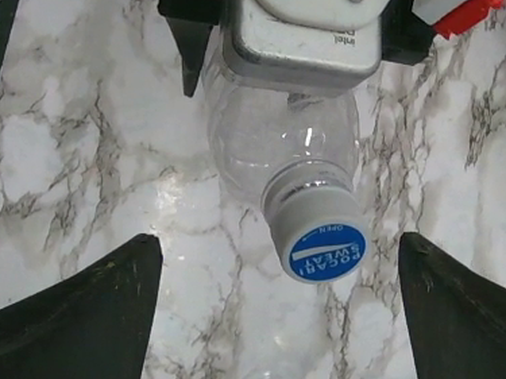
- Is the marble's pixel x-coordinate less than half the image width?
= yes
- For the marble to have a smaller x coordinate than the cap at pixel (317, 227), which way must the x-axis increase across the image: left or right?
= right
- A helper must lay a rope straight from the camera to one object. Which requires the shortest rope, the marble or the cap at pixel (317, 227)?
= the cap
